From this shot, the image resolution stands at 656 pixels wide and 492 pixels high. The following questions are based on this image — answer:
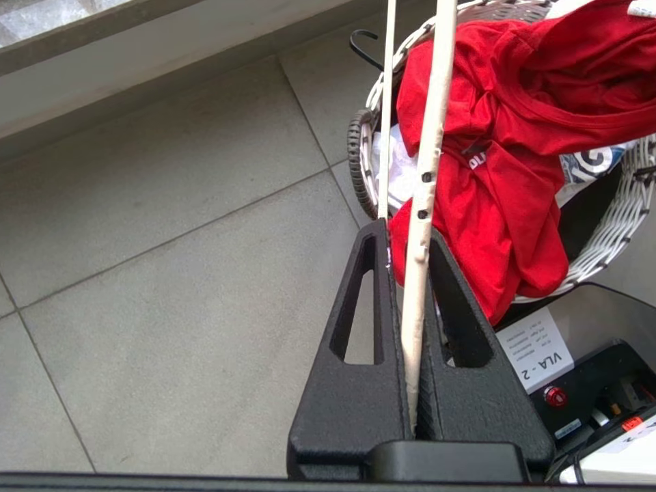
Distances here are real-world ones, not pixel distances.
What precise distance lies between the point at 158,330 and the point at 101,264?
158 millimetres

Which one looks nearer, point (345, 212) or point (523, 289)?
point (523, 289)

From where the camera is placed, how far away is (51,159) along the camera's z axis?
845 mm

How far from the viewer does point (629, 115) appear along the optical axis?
40.7 cm

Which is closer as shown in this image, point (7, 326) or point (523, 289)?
point (523, 289)

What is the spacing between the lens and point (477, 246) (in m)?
0.506

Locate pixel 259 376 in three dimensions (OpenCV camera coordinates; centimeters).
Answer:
(-12.6, 24.5, 83.3)

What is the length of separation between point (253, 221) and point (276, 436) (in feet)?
1.337

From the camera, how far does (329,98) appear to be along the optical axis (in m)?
0.904

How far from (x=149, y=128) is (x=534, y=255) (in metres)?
0.724

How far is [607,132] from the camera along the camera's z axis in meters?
0.432

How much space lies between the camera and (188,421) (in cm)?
81.4

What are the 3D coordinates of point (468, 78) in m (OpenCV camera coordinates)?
(0.171, -0.203, 0.527)

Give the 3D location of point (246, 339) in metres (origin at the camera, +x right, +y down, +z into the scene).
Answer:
(-0.151, 0.177, 0.839)

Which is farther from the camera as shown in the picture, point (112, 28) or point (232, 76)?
point (232, 76)

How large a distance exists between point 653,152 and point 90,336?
933 mm

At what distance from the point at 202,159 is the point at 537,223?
0.625 metres

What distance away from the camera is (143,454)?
2.626 ft

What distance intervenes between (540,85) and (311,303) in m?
0.547

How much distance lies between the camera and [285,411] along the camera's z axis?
827 millimetres

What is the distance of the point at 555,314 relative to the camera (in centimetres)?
60.9
